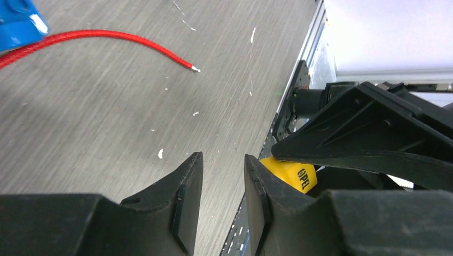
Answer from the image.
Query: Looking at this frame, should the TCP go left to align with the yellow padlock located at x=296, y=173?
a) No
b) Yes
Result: a) No
